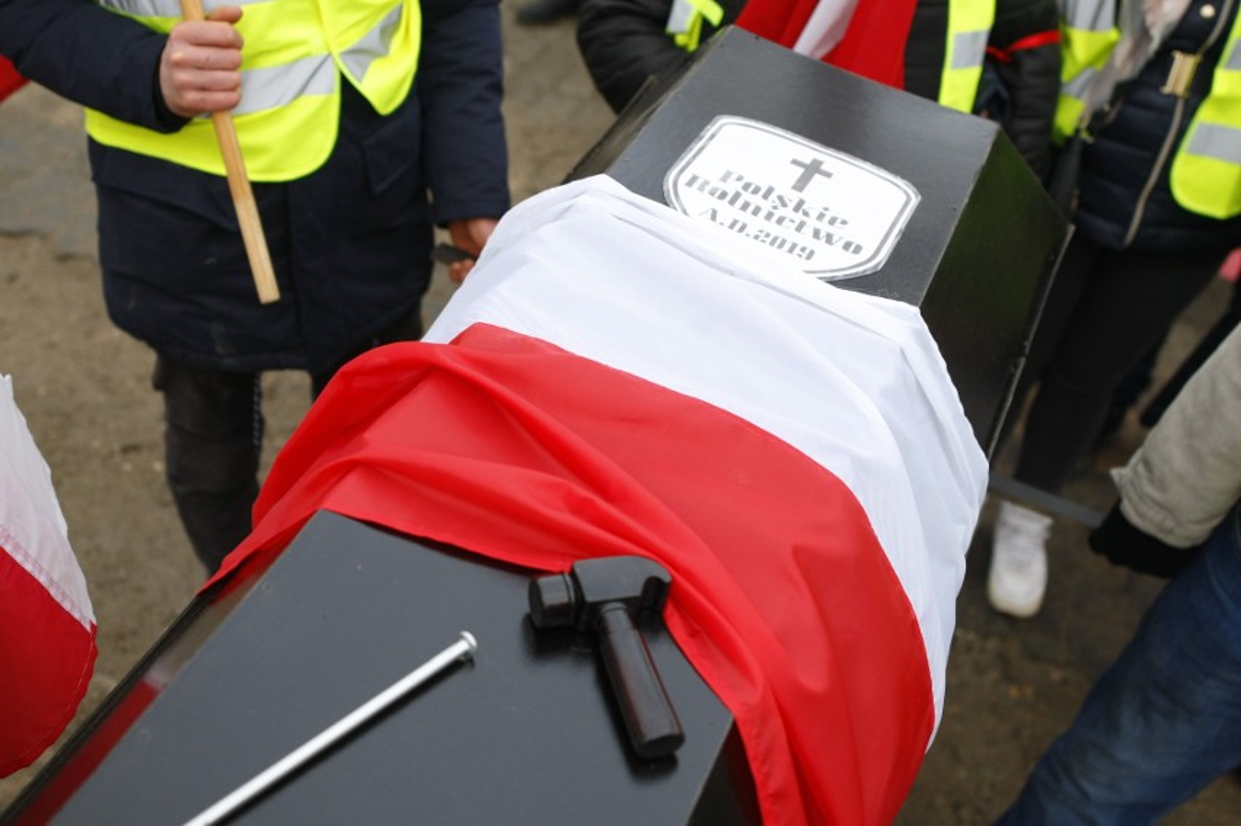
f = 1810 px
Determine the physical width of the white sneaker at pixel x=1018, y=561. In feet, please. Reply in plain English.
The estimated width of the white sneaker at pixel x=1018, y=561 is 0.3 feet.
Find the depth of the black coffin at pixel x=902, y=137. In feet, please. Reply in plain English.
The depth of the black coffin at pixel x=902, y=137 is 7.6 feet.
